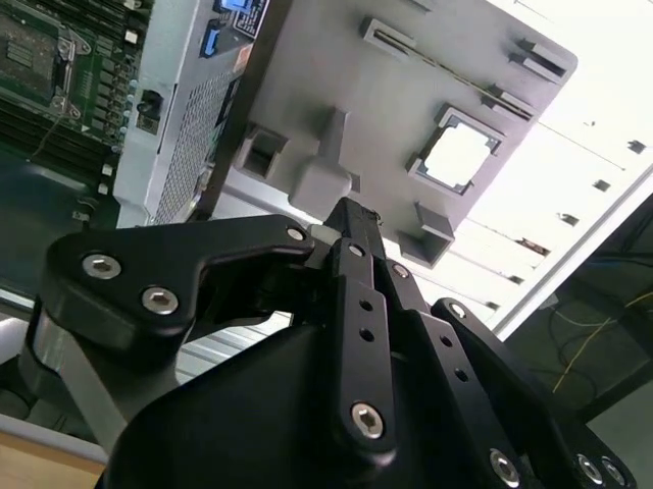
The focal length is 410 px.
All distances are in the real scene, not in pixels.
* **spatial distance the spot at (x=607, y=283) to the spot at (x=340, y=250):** 157.0 centimetres
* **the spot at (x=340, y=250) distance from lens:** 11.6 centimetres
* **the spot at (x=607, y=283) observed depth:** 135.5 centimetres
